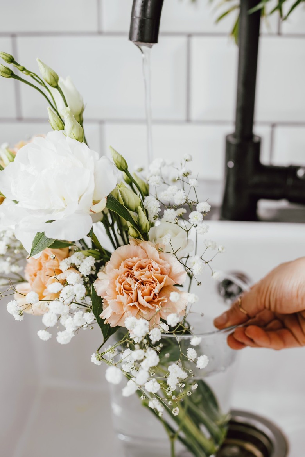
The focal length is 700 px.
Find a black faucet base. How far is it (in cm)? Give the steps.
Position in the image: (240, 179)
Endpoints: (237, 220), (243, 140)
Apparent size = √((243 - 237)² + (220 - 140)²) = 80 px
Physical size ≈ 9.0 cm
Distance from the camera = focal length · physical size / apparent size = 700 · 9.0 / 80 = 78.8 cm
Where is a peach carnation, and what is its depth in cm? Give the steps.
Position in the image: (140, 284)
Endpoints: (97, 294), (185, 272)
Apparent size = √((185 - 97)² + (294 - 272)²) = 91 px
Physical size ≈ 6.6 cm
Distance from the camera = focal length · physical size / apparent size = 700 · 6.6 / 91 = 50.8 cm
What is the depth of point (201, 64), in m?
0.833
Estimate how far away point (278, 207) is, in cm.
88.2
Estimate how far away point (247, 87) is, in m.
0.741
